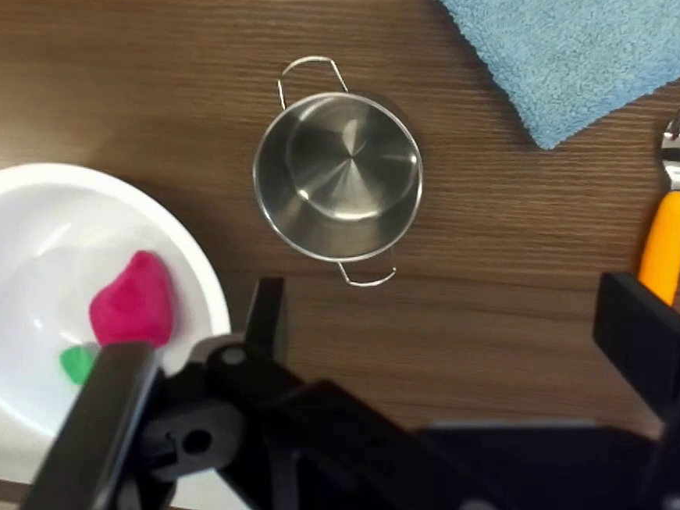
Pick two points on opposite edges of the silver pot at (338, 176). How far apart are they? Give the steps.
Real size ≈ 11.0 cm
Edges: (257, 147), (420, 195)
Size in the image = √((420 - 257)² + (195 - 147)²) = 170 px
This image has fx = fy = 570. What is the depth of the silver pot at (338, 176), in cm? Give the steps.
Depth = focal length × real size / size in the image = 570 × 11.0 / 170 = 36.9 cm
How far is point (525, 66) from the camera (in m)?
0.319
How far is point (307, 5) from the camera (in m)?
0.355
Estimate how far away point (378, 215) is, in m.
0.384
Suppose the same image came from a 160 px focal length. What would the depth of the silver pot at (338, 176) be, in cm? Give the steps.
Depth = focal length × real size / size in the image = 160 × 11.0 / 170 = 10.4 cm
